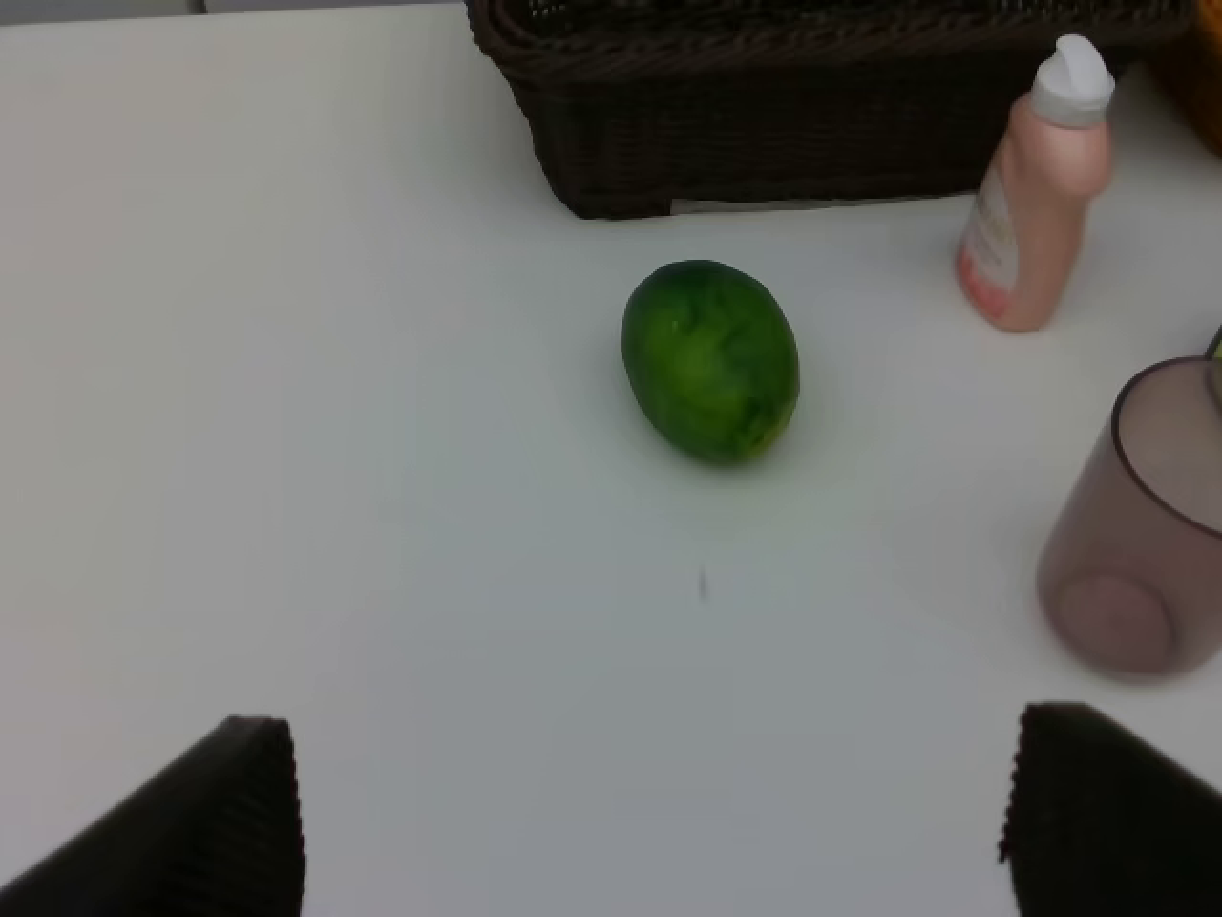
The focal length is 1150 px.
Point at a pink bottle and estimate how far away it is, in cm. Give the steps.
Pixel: (1032, 201)
Edge pixels: (988, 322), (1096, 51)
Span in the image = sqrt((1096 - 988)**2 + (322 - 51)**2) = 292 px
Physical span ~ 11.6 cm
Depth = focal length * physical span / span in the image = 1150 * 11.6 / 292 = 45.7 cm
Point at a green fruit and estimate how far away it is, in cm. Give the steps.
Pixel: (713, 360)
Edge pixels: (664, 265), (759, 455)
Span in the image = sqrt((759 - 664)**2 + (455 - 265)**2) = 212 px
Physical span ~ 8.3 cm
Depth = focal length * physical span / span in the image = 1150 * 8.3 / 212 = 45.0 cm
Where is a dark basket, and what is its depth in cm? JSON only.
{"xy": [802, 115], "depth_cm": 48.6}
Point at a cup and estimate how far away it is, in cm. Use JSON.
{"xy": [1142, 524], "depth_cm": 33.5}
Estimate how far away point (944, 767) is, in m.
0.38
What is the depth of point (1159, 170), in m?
0.56
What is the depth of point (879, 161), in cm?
51.3
